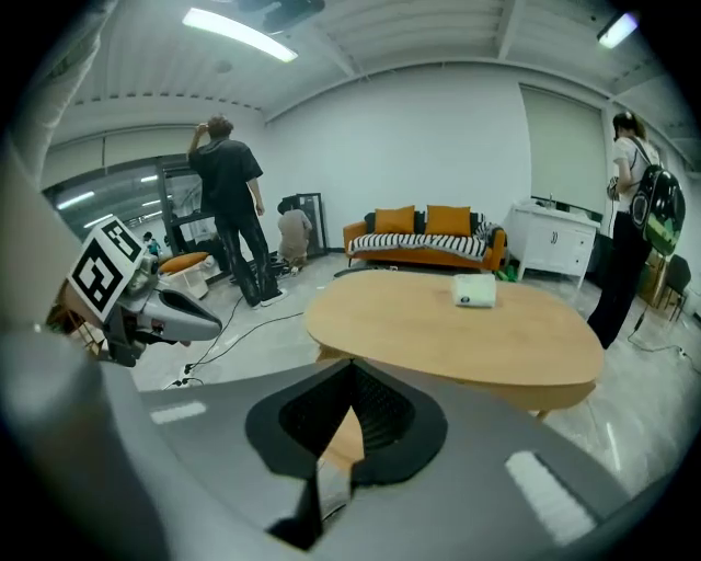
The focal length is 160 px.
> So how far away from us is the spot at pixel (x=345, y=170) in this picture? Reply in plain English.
Seen from the camera, the spot at pixel (x=345, y=170) lies at a depth of 2.15 m.
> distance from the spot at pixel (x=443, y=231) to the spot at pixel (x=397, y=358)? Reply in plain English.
In the real scene, the spot at pixel (x=443, y=231) and the spot at pixel (x=397, y=358) are separated by 1.84 m, point to point.
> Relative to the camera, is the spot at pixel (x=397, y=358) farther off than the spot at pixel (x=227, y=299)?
no
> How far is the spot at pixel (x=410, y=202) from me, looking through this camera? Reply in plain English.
The spot at pixel (x=410, y=202) has a depth from the camera of 2.00 m.
